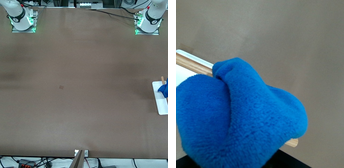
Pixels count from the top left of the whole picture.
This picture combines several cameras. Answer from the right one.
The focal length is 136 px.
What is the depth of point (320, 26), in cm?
35.6
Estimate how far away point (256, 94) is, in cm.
7.3
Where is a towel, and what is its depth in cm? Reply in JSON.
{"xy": [238, 119], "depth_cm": 6.7}
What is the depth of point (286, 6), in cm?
34.0
